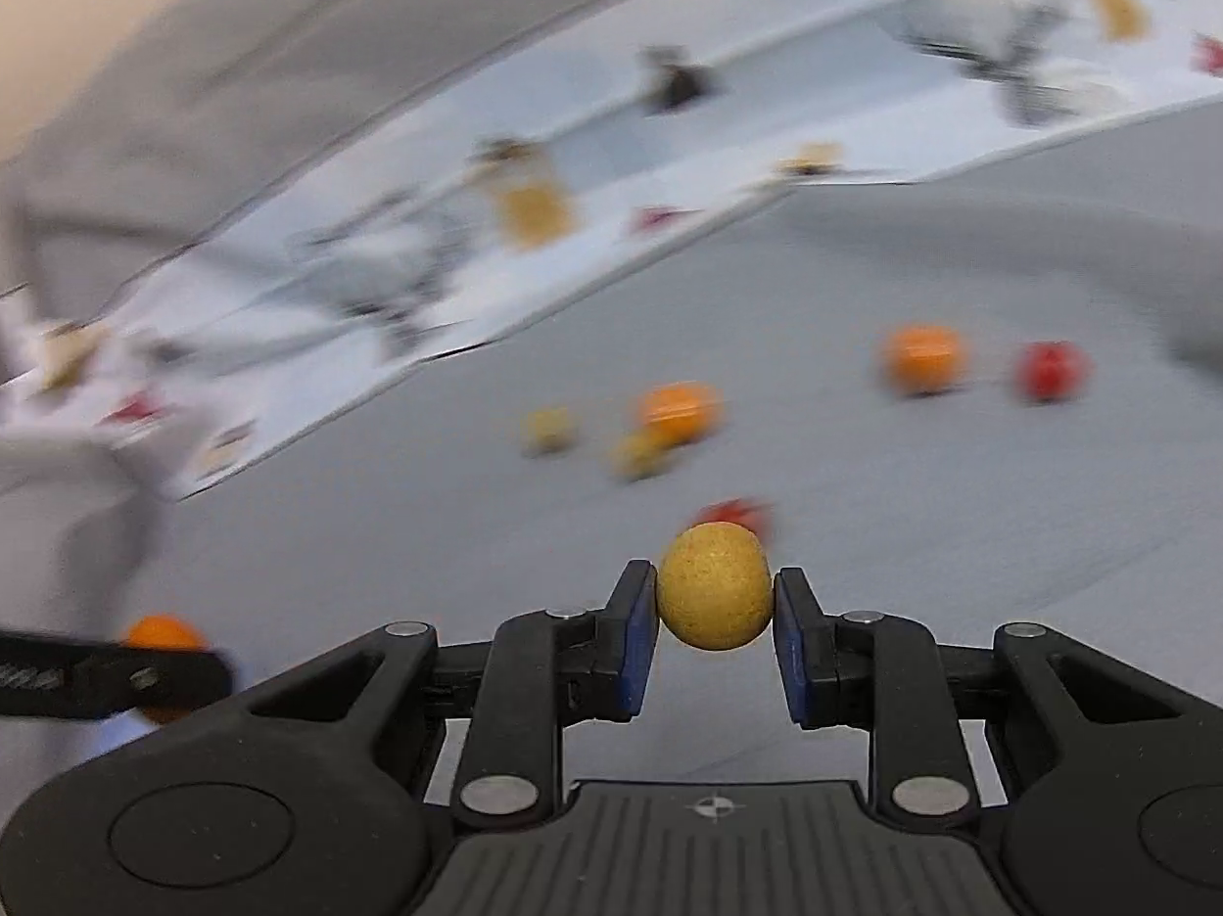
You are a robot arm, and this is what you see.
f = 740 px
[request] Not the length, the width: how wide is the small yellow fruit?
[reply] About 0.021 m.
